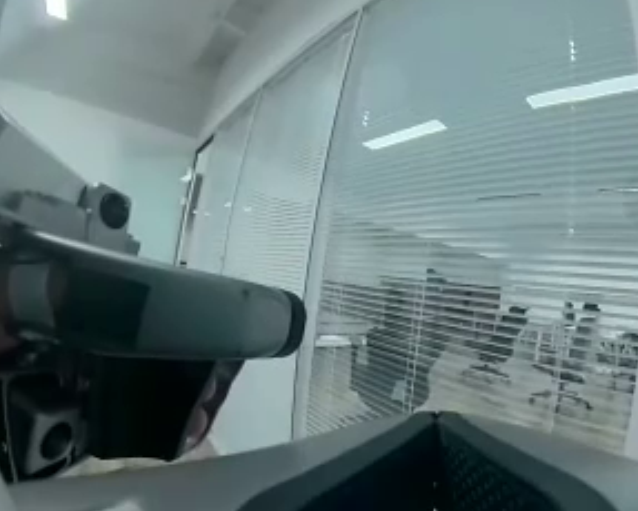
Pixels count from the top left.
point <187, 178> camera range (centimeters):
367.2
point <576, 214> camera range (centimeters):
44.4
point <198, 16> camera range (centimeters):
280.9
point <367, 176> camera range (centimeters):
95.0
